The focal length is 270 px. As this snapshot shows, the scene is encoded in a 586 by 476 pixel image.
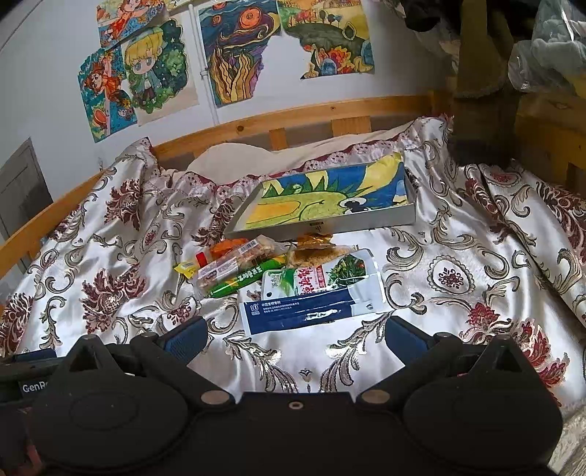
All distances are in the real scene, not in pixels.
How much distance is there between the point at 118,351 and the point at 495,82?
55.8cm

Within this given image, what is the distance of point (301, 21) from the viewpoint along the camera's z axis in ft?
2.033

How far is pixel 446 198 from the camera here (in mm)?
473

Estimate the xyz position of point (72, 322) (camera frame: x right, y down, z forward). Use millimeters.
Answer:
(-371, 116, 329)

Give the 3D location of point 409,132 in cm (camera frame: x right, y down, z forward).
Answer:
(30.1, -32.0, 63.7)

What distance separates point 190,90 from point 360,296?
85.1 cm

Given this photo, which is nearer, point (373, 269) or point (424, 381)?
point (424, 381)

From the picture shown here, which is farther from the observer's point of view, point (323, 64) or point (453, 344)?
point (323, 64)

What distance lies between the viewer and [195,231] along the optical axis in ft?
2.013

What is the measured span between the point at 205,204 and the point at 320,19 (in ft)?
2.214

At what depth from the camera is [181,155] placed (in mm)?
817

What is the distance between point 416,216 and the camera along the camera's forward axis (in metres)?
0.443

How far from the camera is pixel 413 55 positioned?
0.650 meters

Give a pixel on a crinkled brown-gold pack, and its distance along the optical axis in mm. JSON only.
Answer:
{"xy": [316, 240], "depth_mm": 425}

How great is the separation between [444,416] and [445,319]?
246 millimetres

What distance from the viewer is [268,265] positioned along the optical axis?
1.347 ft

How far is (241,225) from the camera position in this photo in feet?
1.901

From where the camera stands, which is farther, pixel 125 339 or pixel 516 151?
pixel 516 151
